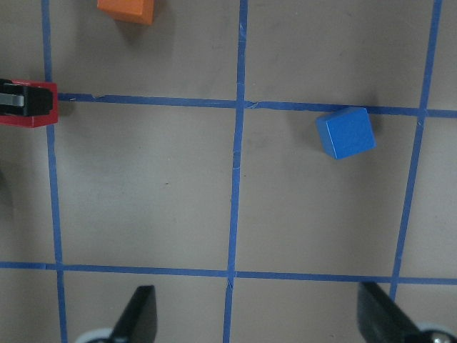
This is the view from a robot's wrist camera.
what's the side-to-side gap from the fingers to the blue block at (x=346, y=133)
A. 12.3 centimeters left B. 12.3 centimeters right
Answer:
B. 12.3 centimeters right
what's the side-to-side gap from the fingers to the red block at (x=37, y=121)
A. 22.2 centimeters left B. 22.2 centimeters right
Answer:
A. 22.2 centimeters left
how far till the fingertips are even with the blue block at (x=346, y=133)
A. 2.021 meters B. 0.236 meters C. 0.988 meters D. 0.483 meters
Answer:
B. 0.236 meters
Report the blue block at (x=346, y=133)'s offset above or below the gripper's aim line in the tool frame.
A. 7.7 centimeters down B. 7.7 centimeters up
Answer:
B. 7.7 centimeters up
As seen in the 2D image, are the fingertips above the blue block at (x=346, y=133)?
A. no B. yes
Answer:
A. no
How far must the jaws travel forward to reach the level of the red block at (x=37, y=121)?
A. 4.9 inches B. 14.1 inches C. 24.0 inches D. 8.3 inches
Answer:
D. 8.3 inches
